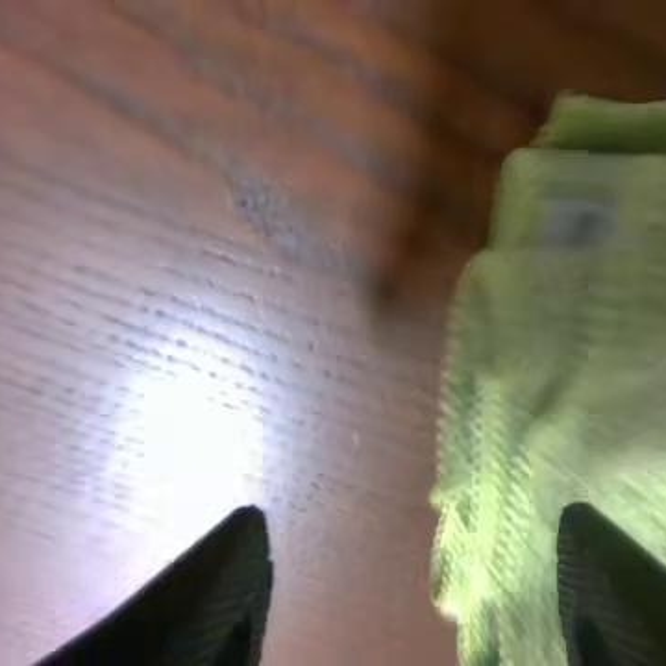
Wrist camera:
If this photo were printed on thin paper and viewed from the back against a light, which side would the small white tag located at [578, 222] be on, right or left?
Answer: left
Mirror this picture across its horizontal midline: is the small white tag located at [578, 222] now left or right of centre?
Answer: right
